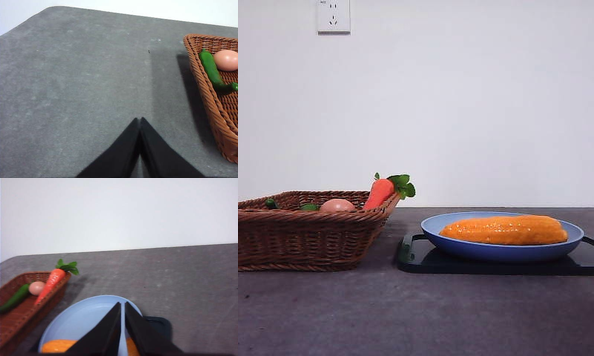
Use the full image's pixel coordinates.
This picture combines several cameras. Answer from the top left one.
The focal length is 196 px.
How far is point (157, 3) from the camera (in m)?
0.698
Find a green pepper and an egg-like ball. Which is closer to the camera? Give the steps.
Green pepper: at (215, 73), depth ≈ 34.7 cm
Egg-like ball: at (228, 59), depth ≈ 38.9 cm
Depths: 34.7 < 38.9
Closer: green pepper
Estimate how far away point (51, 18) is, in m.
0.589
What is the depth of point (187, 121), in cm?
29.4
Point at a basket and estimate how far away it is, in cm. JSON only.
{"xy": [215, 114], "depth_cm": 22.3}
